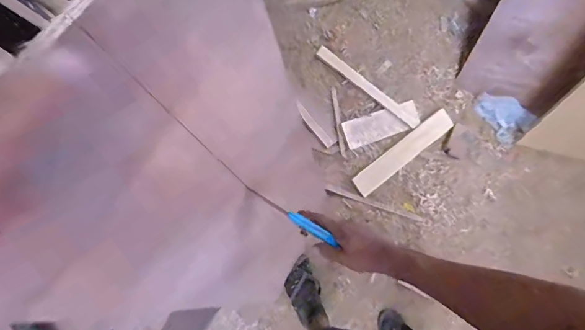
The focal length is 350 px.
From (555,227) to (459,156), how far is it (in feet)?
1.844

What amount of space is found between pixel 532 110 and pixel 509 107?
0.084m

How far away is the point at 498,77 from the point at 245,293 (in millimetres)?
1335

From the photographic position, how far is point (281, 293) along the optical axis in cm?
135.0

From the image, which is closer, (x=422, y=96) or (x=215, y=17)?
(x=215, y=17)

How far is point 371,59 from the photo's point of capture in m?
1.423

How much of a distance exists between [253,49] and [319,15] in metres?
0.376

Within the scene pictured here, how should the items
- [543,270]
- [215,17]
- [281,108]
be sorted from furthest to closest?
[543,270], [281,108], [215,17]

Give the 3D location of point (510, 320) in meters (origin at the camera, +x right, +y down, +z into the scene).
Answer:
(0.262, 0.186, 0.423)

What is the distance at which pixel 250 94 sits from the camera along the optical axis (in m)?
1.282

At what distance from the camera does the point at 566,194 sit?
1585mm

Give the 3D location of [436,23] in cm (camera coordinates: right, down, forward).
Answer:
(61.0, -59.9, 149.4)

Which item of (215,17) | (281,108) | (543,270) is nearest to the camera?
(215,17)

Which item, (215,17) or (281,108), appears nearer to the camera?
(215,17)

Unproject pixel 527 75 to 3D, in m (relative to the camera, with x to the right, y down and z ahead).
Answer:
(0.936, -0.354, 1.405)

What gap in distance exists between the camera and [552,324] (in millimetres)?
393

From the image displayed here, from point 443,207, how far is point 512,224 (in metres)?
0.313

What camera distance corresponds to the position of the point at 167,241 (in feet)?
2.623

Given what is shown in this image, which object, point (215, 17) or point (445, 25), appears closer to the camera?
point (215, 17)

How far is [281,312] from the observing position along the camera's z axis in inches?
52.64

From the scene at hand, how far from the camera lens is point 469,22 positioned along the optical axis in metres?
1.572

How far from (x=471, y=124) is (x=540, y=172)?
381mm

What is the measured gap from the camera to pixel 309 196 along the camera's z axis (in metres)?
1.324
